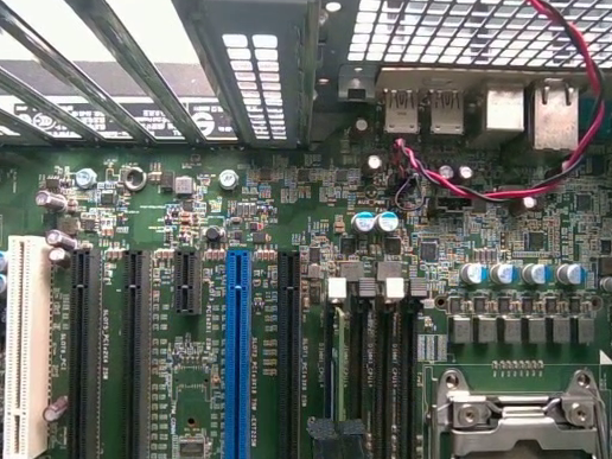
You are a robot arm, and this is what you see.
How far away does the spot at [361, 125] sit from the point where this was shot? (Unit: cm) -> 18.8 cm
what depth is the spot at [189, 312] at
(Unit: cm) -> 18.3 cm
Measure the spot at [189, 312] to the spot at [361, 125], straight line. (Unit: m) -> 0.101 m
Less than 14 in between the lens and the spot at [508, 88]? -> Yes
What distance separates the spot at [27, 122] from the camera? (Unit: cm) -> 17.3 cm
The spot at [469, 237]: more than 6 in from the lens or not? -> Yes
